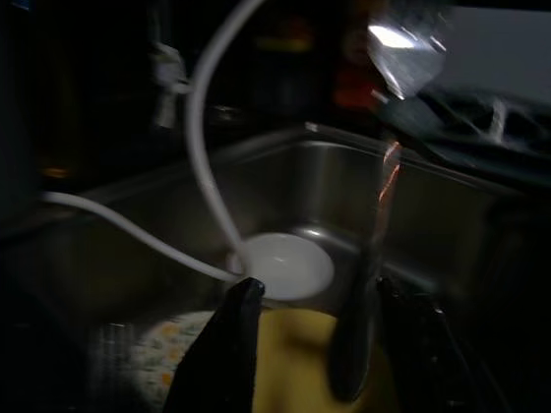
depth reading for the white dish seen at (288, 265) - 591 millimetres
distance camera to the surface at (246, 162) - 562 millimetres
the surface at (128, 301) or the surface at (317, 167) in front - the surface at (128, 301)
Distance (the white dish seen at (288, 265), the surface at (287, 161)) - 162 millimetres
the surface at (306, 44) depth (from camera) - 638 millimetres
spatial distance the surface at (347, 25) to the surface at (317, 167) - 244 millimetres
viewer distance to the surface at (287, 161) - 624 millimetres
